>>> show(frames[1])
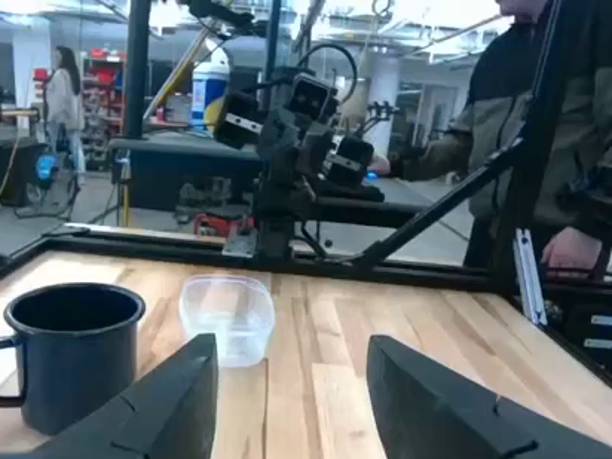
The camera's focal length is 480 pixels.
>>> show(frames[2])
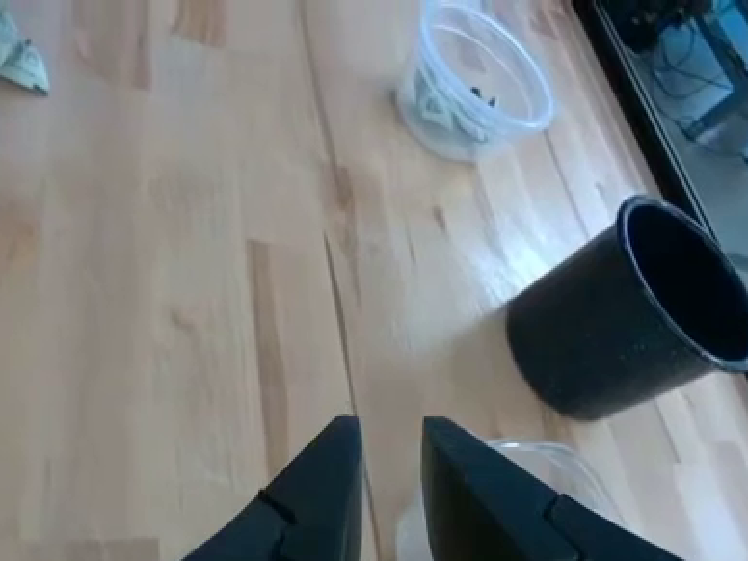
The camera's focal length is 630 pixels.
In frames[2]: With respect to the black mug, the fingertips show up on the left side of the frame.
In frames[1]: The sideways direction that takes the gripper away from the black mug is right.
